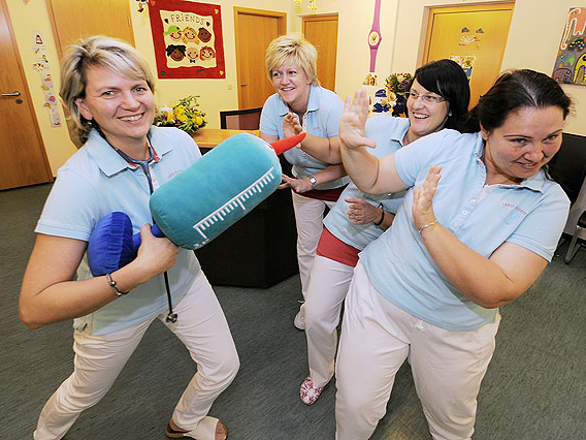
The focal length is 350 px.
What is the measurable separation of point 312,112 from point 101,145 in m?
1.07

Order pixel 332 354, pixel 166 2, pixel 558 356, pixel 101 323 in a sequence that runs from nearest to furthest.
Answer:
pixel 101 323 < pixel 332 354 < pixel 558 356 < pixel 166 2

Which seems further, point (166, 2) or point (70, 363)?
point (166, 2)

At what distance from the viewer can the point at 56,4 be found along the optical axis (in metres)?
4.11

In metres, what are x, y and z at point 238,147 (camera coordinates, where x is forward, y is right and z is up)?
(0.85, -0.13, 0.18)

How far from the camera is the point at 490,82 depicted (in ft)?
14.1

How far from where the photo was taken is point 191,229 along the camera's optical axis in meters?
0.84

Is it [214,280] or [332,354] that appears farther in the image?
[214,280]

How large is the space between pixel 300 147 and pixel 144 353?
144cm

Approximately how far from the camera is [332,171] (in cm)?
176

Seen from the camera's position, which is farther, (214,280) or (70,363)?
(214,280)

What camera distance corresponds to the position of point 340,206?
151 cm

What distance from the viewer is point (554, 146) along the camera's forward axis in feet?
2.92

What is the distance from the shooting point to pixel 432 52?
4.70 metres

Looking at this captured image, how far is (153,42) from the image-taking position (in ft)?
16.4

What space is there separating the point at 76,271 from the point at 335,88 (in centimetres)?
585

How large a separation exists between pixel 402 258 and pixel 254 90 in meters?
6.18

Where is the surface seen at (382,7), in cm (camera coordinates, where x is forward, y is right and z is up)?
(501, 128, 304)

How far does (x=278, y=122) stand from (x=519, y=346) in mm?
1957

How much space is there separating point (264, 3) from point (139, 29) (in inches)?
90.5

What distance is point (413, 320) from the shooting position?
3.66 feet

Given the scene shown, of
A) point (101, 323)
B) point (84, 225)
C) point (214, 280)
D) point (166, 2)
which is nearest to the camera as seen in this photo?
point (84, 225)

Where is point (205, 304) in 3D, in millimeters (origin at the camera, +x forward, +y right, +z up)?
(1281, -318, -307)
